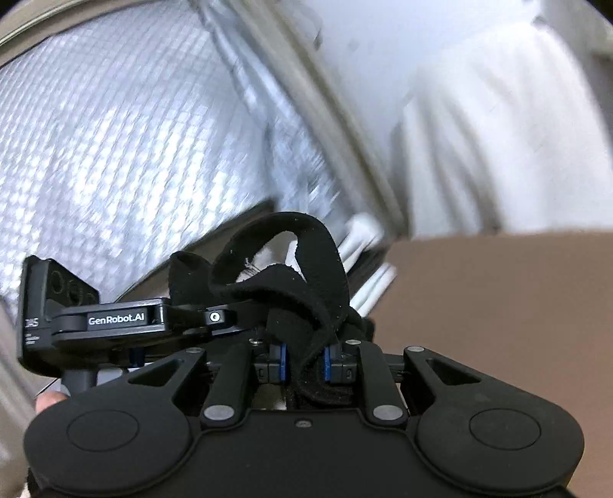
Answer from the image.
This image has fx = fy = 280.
The distance from the camera to the brown bed near (498, 307) is 0.447 metres.
The distance from the camera to pixel (399, 339) is 0.525 metres.
The distance from the camera to pixel (103, 61) is 0.838 metres.
The distance from the camera to pixel (364, 177) is 1.367 metres.
The distance from the camera to pixel (212, 113) is 1.101 metres.
